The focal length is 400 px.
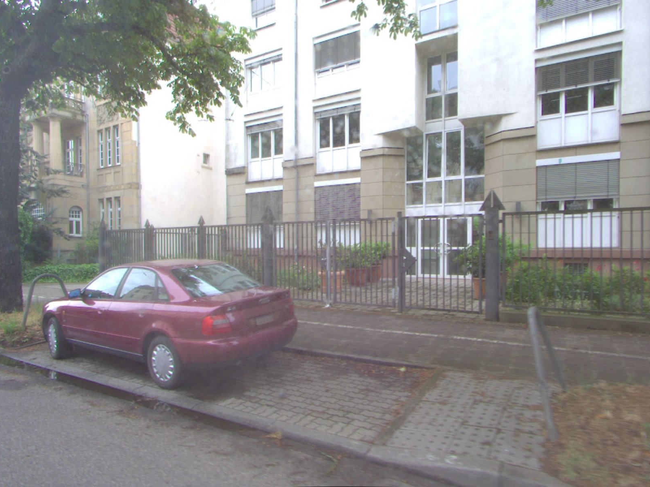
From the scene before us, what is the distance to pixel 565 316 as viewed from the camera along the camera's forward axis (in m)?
6.68

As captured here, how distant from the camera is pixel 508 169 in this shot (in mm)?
12554

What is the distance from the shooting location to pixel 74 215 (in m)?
28.9

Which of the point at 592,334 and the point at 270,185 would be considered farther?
the point at 270,185

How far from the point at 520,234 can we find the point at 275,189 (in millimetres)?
10061

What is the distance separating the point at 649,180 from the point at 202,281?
38.9 feet

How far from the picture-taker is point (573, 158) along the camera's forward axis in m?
11.6

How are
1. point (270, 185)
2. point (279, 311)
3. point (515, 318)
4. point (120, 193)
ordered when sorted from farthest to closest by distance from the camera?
point (120, 193)
point (270, 185)
point (515, 318)
point (279, 311)

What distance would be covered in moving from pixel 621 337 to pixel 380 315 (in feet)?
13.4

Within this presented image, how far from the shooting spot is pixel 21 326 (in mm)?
7496

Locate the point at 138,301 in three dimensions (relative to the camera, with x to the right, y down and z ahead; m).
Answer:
(-2.31, 0.70, 5.05)

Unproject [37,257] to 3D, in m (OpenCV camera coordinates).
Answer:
(-16.89, 0.83, 24.14)

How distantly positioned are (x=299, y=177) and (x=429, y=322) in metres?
10.8

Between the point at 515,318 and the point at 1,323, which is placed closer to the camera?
the point at 515,318

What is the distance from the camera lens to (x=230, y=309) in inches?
175

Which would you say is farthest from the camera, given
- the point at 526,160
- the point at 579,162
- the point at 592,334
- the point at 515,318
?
the point at 526,160

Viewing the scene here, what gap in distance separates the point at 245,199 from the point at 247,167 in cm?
144

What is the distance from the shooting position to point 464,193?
1382 cm

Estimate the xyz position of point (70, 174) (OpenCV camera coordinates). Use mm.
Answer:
(-16127, -4228, 26112)

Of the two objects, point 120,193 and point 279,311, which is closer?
point 279,311

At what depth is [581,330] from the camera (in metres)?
6.41

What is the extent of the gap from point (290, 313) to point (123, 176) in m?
22.0

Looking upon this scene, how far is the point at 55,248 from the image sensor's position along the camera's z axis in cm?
2385
